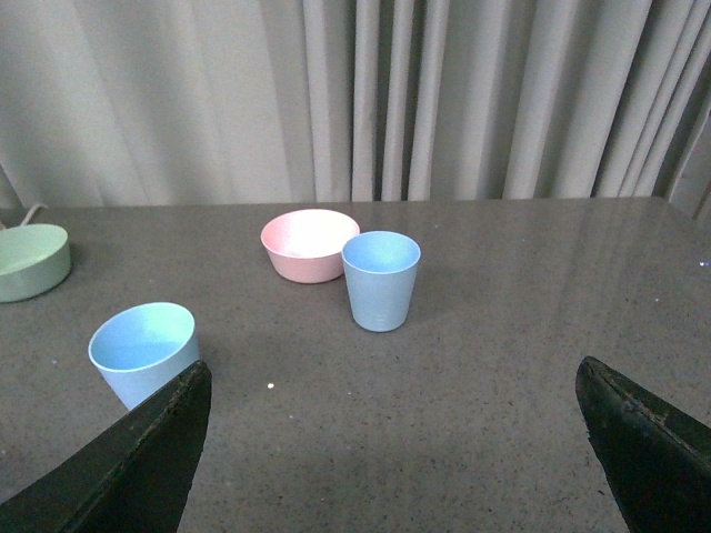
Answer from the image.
1. What is the distance between the camera and the point at (124, 248)?
Around 61 centimeters
2. Can you tell me which is farther away, the point at (546, 425) or the point at (530, 323)?
The point at (530, 323)
3. Depth to the point at (587, 363), please.
Around 10 centimeters
4. which is deeper the point at (486, 363) or the point at (164, 282)
The point at (164, 282)
